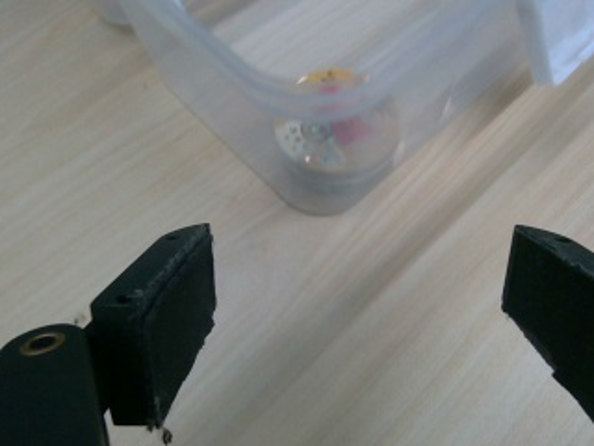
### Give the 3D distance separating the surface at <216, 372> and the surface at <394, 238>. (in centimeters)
Around 11 cm.

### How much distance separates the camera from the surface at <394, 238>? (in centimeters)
Around 22 cm.

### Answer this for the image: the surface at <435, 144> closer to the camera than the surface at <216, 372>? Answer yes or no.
No.

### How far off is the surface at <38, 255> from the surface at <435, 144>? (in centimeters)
Around 24 cm.

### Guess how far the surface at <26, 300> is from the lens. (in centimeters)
Around 22 cm.

